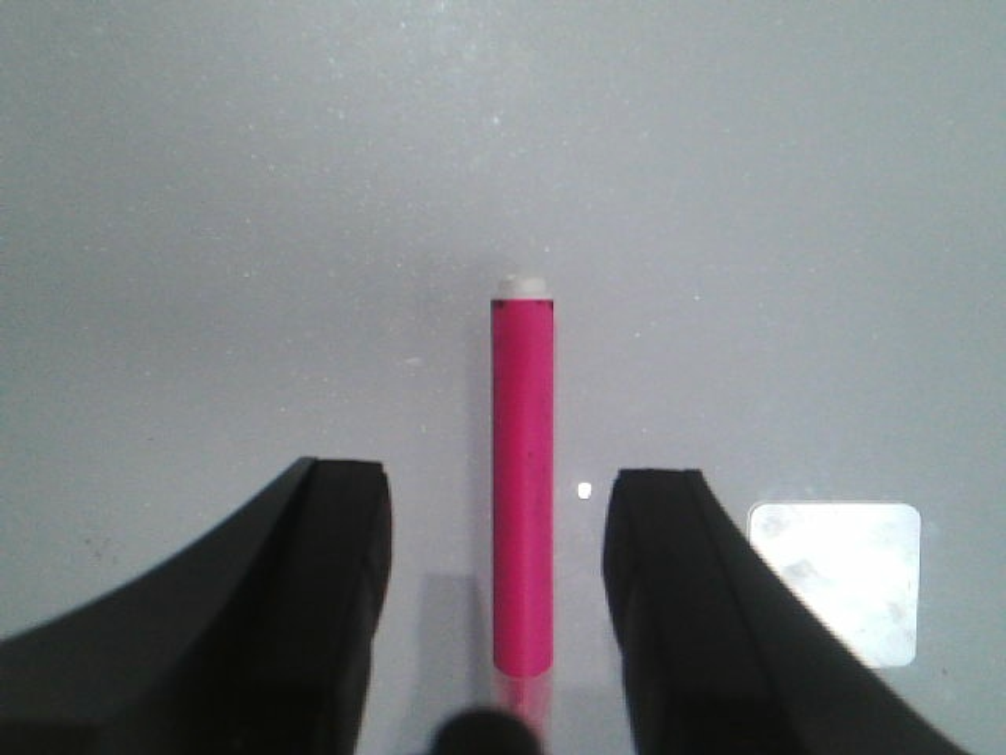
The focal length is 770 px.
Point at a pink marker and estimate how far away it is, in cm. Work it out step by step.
Pixel: (522, 307)
Edges: (494, 504), (550, 504)
Size in pixels = 550 − 494 = 56 px
Actual size ≈ 1.4 cm
Depth = focal length × actual size ÷ size in pixels = 770 × 1.4 ÷ 56 = 19.2 cm
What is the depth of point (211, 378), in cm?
20.0
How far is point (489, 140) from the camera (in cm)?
19.7
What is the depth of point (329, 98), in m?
0.197
